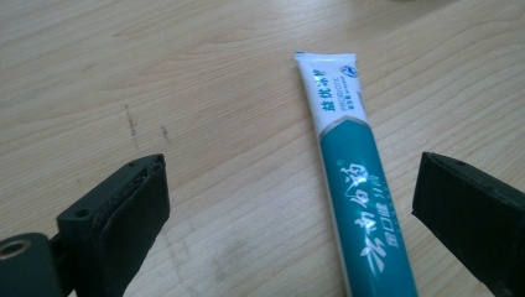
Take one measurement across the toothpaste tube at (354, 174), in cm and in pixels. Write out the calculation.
Actual size ≈ 3.1 cm
Edge pixels: (326, 182), (382, 167)
Size in the image = √((382 − 326)² + (182 − 167)²) = 58 px
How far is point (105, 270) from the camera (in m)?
0.059
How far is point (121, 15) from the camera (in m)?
0.248
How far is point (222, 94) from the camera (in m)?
0.201
